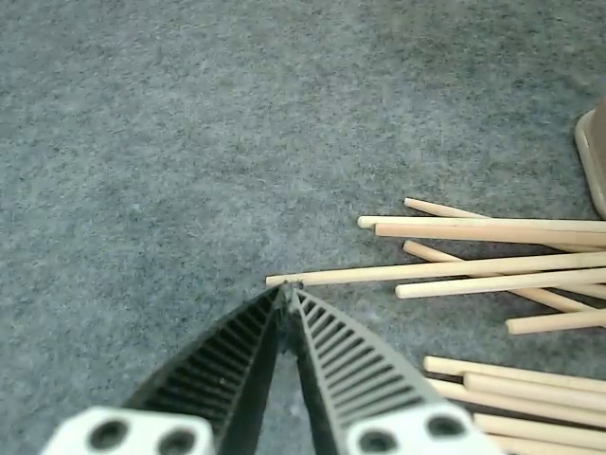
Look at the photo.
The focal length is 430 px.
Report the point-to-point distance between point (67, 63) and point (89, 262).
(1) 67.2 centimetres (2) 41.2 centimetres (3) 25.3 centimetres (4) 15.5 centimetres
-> (4) 15.5 centimetres
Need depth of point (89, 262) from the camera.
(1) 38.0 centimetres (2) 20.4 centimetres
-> (2) 20.4 centimetres
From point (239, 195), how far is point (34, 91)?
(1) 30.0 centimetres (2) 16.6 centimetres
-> (2) 16.6 centimetres
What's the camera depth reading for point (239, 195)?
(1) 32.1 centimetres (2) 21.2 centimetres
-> (2) 21.2 centimetres
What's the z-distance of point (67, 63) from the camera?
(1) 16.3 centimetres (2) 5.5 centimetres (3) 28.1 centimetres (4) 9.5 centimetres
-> (3) 28.1 centimetres
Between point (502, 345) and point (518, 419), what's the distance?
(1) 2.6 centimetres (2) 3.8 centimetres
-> (1) 2.6 centimetres
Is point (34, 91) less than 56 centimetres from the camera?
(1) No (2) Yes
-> (2) Yes
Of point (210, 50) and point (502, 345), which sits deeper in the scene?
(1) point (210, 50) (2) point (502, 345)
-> (1) point (210, 50)
